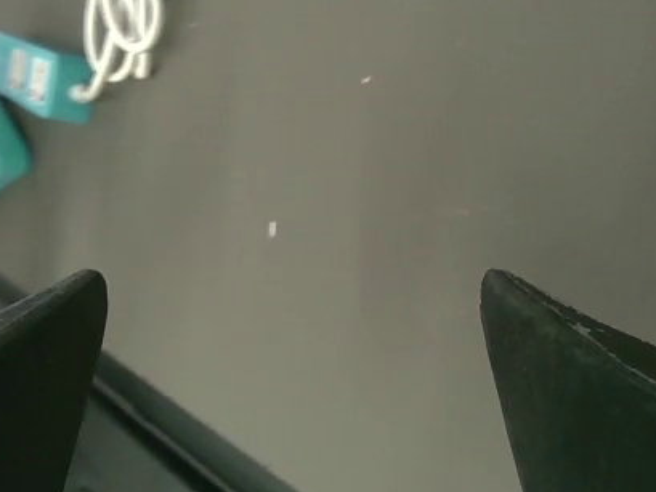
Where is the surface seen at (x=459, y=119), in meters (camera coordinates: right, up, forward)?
(0.049, 0.048, 0.235)

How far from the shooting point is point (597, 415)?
95 millimetres

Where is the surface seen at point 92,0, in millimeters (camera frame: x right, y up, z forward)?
(-153, 159, 390)

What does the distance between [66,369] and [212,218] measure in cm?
22.9

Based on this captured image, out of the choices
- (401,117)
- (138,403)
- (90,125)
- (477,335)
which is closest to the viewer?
(477,335)

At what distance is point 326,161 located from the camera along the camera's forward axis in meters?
0.284

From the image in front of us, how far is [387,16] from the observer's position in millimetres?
257

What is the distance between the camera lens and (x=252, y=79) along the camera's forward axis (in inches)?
12.65

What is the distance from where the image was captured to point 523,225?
218mm

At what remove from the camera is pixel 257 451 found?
327 mm

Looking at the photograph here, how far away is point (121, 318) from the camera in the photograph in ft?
1.404

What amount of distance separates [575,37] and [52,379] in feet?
0.599

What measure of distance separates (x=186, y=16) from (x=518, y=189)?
9.50 inches

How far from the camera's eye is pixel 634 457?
0.277ft

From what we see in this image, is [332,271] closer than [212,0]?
Yes

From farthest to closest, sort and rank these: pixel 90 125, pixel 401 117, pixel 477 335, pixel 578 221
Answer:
pixel 90 125, pixel 401 117, pixel 477 335, pixel 578 221

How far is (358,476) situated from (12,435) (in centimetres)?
19.8

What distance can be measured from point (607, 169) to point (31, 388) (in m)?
0.172

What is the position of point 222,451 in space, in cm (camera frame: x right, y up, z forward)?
(-5.9, -11.4, 35.9)

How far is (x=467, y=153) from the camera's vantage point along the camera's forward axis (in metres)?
0.232

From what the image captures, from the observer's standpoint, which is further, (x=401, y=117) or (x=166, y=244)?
(x=166, y=244)

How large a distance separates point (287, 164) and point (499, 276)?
0.179 metres

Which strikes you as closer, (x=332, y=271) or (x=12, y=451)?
(x=12, y=451)
